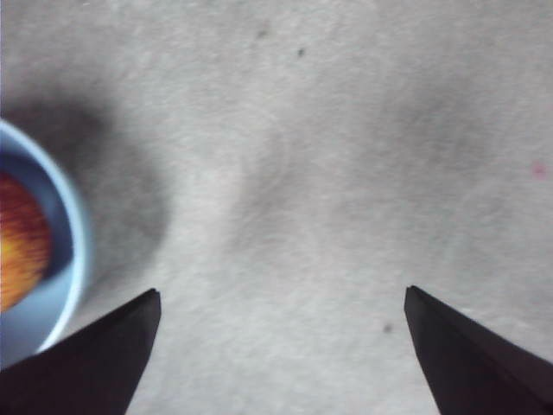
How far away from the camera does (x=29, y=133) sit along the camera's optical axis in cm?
20.6

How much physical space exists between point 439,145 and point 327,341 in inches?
5.15

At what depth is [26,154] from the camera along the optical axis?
19.4cm

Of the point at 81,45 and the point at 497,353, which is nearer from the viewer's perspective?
the point at 497,353

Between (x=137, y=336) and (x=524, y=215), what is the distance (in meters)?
0.23

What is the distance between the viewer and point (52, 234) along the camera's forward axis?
0.657ft

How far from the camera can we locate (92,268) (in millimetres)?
208

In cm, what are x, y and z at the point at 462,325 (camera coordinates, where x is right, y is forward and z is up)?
(4.3, 9.4, -2.9)

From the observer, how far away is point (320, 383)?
0.22 meters

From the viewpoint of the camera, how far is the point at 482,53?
232mm

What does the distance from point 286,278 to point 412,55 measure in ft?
0.49

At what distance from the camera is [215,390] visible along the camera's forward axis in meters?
0.21

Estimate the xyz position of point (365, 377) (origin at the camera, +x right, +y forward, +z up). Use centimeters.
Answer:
(4.6, 22.3, -9.7)

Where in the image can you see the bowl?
[73,252]

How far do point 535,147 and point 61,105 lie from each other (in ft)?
0.89

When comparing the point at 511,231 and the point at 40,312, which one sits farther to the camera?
the point at 511,231

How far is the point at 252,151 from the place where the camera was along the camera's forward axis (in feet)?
0.71
